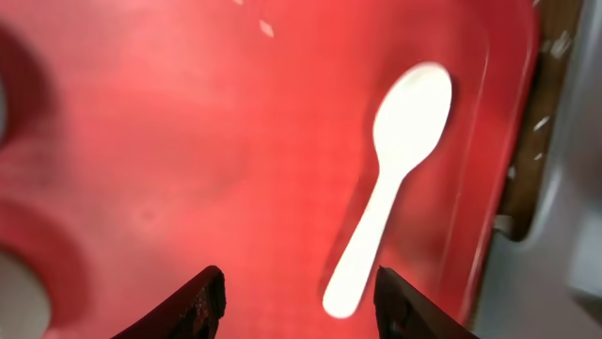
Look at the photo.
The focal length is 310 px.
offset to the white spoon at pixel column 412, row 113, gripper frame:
right by 2 inches, up by 1 inch and forward by 3 inches
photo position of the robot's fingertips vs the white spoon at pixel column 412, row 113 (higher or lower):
lower
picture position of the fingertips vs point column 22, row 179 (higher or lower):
lower
